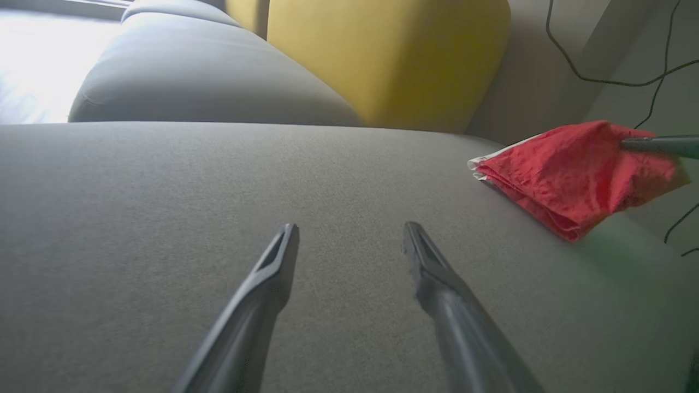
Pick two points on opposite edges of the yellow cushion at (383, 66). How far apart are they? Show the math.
Real size ~ 57.0 cm
Opposite edges: (304, 66), (498, 66)
Apparent size = 498 - 304 = 194 px
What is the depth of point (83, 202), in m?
0.186
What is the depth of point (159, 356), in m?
0.125
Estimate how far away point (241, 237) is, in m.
0.193
